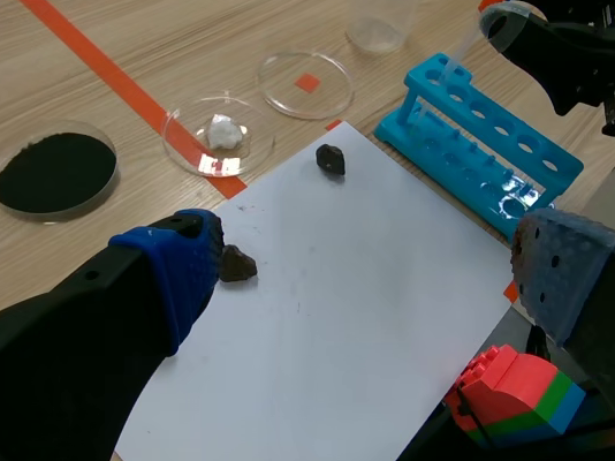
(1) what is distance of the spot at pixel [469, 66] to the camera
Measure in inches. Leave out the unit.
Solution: 19.3
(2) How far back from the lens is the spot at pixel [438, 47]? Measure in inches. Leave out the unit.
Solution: 19.7
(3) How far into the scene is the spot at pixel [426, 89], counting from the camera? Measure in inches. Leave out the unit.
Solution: 13.6
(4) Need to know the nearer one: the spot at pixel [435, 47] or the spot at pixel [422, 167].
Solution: spot at pixel [422, 167]
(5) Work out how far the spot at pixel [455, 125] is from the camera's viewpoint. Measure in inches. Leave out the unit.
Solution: 17.2
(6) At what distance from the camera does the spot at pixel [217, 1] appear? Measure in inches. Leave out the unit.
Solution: 19.4
